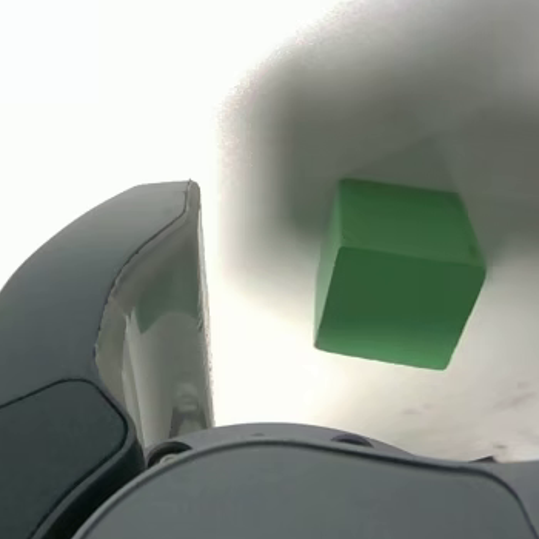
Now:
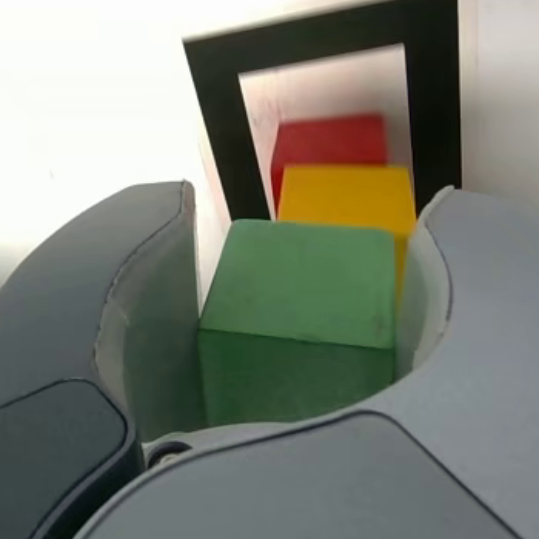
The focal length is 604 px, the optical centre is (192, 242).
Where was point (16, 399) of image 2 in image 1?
on the gripper
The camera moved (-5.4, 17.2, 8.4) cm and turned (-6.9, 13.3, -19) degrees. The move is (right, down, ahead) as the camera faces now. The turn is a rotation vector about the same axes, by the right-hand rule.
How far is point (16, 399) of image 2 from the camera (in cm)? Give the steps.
In image 1: it moves with the camera, so can't triangulate
Depth by eye ≈ 7.4 cm
